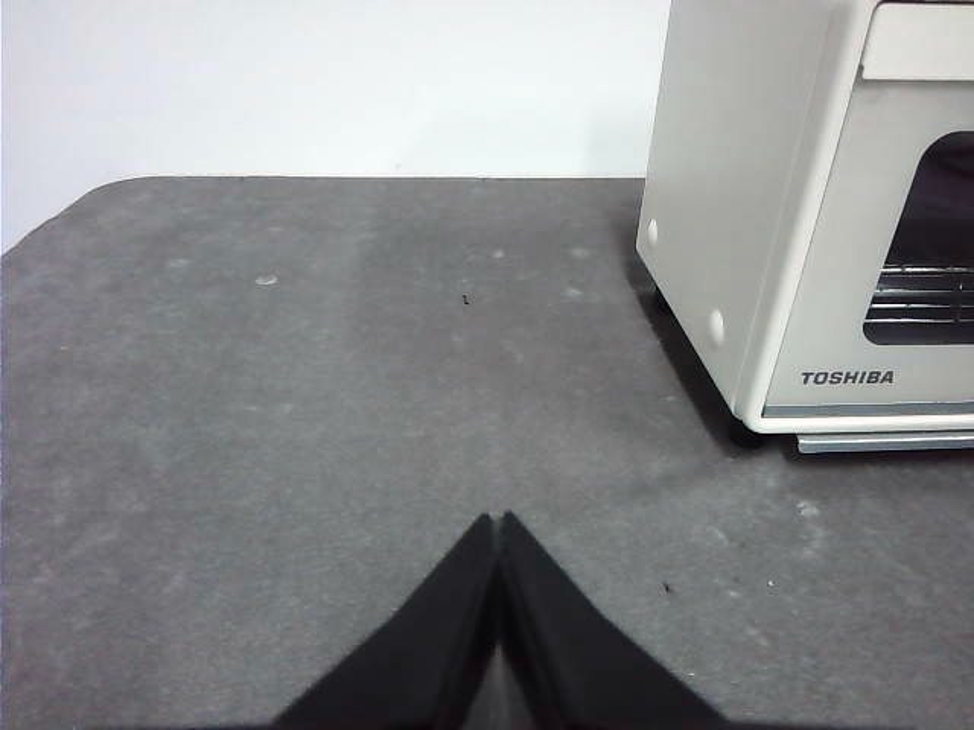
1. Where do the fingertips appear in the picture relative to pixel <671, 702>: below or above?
Above
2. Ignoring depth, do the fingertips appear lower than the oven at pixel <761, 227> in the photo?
Yes
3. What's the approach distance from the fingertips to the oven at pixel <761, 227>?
18.4 cm
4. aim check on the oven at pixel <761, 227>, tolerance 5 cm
No
